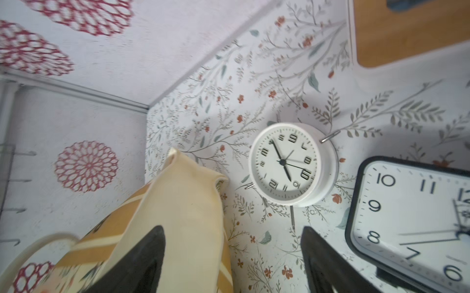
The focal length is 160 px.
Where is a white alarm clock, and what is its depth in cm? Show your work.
Pixel: (292, 163)
Edge pixels: (249, 159), (337, 168)
Size in pixels = √((337 − 249)² + (168 − 159)²) = 88 px
Physical size ≈ 11.8 cm
Depth = focal length × physical size / size in pixels = 160 × 11.8 / 88 = 21.5 cm
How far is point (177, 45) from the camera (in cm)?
44.3
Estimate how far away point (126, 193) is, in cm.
65.0
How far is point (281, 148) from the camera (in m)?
0.228
